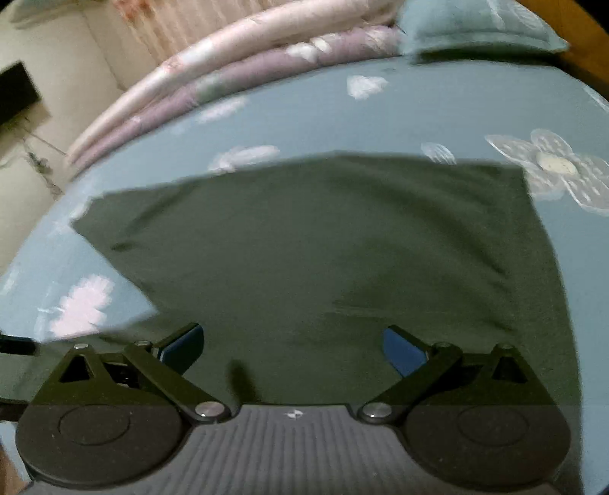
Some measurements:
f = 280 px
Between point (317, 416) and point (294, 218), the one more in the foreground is point (317, 416).
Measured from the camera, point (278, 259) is 8.1 in away.
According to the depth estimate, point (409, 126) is 11.2 in from the camera.
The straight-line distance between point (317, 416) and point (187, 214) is 11.6 in.
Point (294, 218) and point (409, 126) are 7.4 in apart.
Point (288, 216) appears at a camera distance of 9.2 in.
